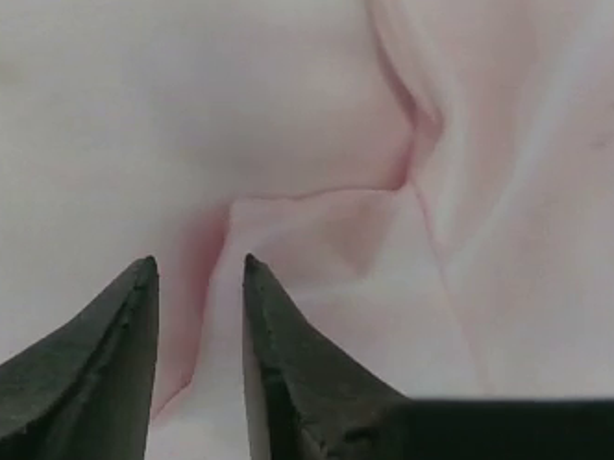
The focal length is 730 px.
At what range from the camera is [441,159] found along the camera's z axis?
7.54 inches

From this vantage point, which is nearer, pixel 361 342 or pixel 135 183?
pixel 135 183

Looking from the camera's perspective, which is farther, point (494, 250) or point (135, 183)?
point (494, 250)

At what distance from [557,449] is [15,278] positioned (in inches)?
6.45

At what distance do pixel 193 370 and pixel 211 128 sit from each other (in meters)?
0.071

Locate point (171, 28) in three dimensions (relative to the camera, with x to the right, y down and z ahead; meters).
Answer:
(-0.030, -0.045, 0.158)

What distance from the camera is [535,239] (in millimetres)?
215

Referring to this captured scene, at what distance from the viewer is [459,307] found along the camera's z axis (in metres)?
0.212

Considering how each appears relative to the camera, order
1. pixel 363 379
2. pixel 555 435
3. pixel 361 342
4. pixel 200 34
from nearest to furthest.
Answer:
1. pixel 555 435
2. pixel 363 379
3. pixel 200 34
4. pixel 361 342

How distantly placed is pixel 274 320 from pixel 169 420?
113 millimetres

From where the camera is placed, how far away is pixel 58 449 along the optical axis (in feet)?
0.229

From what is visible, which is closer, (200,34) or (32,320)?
(200,34)

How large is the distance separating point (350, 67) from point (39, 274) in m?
0.092

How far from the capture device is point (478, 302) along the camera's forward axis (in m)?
0.216

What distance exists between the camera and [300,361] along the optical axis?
9.4 cm

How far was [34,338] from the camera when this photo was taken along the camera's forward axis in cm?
18.5

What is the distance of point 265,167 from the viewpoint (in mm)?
180

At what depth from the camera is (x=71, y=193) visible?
0.555 ft

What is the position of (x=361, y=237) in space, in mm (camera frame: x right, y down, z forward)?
(14, 2, 190)

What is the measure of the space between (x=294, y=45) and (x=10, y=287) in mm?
92

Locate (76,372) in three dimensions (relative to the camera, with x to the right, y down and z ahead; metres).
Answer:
(-0.028, 0.017, 0.088)

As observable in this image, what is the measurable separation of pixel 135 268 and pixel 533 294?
13.1 cm

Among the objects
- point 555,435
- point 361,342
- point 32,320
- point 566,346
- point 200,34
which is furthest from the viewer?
point 566,346
